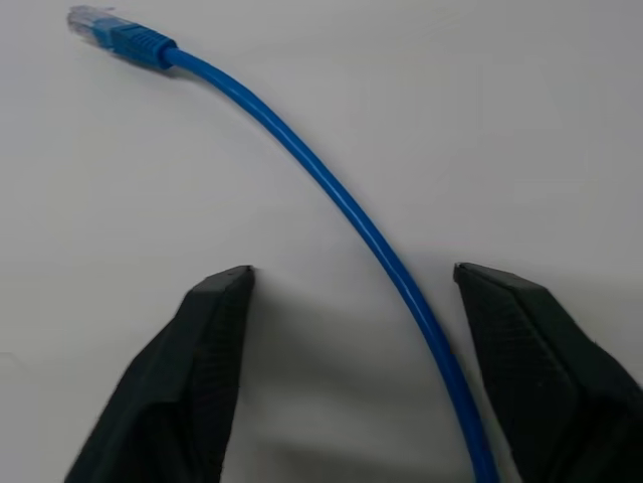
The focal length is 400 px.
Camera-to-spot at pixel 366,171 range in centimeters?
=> About 10.9 centimeters
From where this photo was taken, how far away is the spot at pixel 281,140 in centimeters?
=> About 10.6 centimeters
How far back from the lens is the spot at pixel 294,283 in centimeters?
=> About 10.2 centimeters
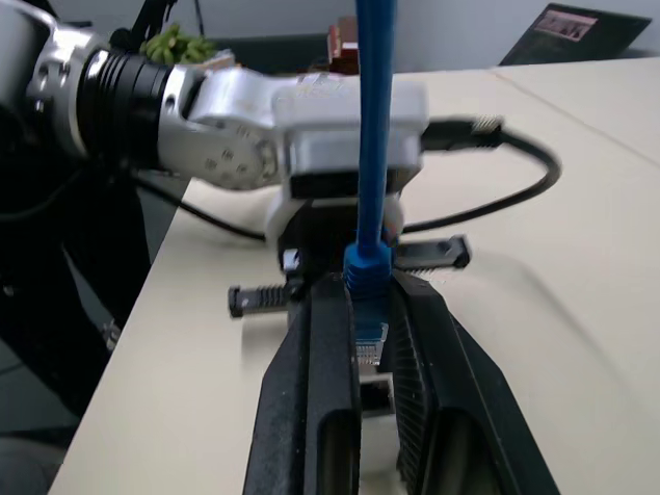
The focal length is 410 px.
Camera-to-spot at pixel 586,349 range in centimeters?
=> About 19.5 centimeters
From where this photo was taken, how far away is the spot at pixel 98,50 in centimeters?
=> About 21.2 centimeters
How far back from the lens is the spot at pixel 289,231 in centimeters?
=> About 16.8 centimeters
